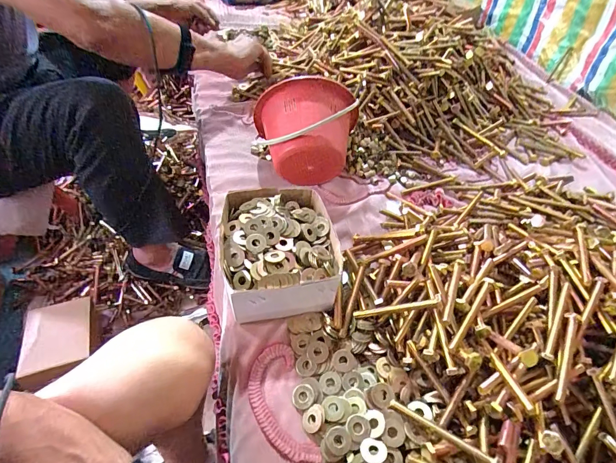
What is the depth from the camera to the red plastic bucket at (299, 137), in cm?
59.9
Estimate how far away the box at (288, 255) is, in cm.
48.2
